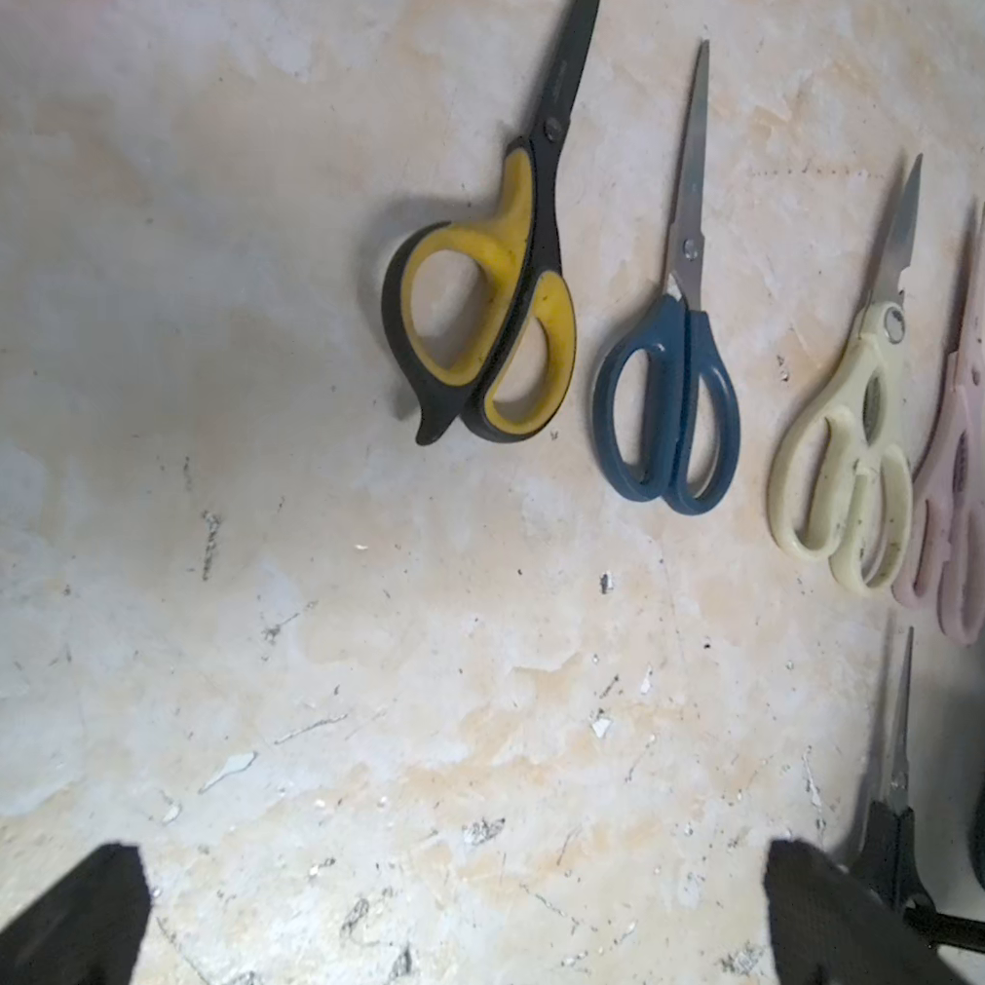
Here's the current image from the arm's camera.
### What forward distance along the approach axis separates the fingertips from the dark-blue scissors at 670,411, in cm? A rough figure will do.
Approx. 15 centimetres.

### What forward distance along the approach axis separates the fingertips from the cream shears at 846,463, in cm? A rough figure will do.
Approx. 19 centimetres.

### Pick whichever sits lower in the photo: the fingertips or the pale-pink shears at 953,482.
In the photo, the fingertips appear lower than the pale-pink shears at 953,482.

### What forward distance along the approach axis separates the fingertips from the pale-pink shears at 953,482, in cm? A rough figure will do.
Approx. 23 centimetres.

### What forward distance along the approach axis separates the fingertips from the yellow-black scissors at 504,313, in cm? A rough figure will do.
Approx. 14 centimetres.

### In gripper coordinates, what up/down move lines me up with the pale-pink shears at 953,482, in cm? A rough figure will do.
The gripper's vertical error to the pale-pink shears at 953,482, expressed in its own frame, is 5 centimetres down.

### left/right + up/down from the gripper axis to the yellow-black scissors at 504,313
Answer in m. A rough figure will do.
Go 0.01 metres to the right and 0.05 metres up.

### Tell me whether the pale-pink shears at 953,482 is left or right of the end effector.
Right, as far as I can tell.

